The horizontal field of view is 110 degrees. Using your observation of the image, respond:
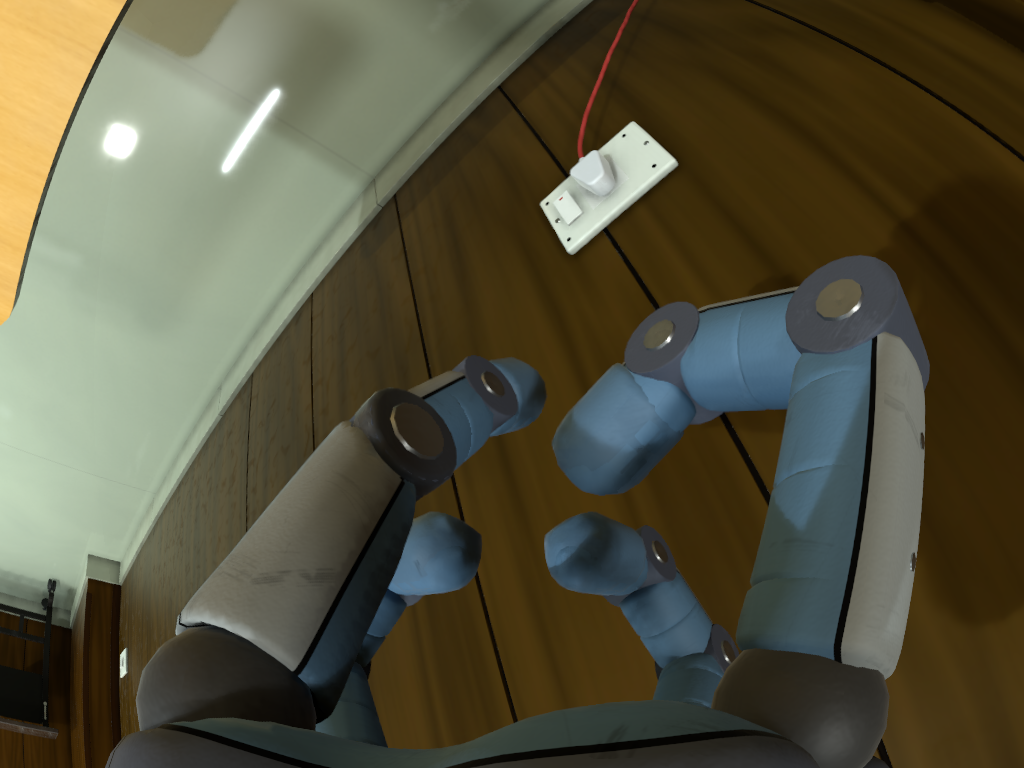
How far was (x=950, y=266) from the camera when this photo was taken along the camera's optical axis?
24.1cm

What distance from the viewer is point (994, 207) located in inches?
8.83

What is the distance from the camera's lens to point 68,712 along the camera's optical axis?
154.8 centimetres

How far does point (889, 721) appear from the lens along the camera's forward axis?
0.621ft

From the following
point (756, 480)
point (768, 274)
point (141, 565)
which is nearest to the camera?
point (756, 480)

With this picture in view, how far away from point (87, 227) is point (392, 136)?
1.943 feet

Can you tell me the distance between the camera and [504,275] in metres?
0.527

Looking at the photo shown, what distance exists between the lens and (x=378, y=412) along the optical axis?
3.08 inches

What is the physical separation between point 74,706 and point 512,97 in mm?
2647

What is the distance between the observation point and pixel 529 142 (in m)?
0.584

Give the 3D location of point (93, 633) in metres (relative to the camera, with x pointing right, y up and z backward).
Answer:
(-1.517, -0.905, -1.361)

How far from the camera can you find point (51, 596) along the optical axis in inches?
60.33

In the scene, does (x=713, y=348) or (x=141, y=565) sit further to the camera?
(x=141, y=565)

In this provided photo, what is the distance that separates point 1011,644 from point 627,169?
0.456 metres

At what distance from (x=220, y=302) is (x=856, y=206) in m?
1.048

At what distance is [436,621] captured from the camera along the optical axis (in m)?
0.432

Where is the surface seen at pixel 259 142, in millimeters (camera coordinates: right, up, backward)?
(-411, 393, -740)

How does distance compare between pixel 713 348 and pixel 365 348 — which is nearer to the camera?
pixel 713 348

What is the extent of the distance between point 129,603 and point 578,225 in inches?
73.63

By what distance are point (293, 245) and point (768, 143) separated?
82.3 cm

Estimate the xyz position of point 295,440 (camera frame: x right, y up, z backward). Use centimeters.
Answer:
(-32.0, -8.3, -73.9)

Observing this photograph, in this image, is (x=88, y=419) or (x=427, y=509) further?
(x=88, y=419)

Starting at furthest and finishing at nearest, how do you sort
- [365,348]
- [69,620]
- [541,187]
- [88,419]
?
[69,620] → [88,419] → [365,348] → [541,187]
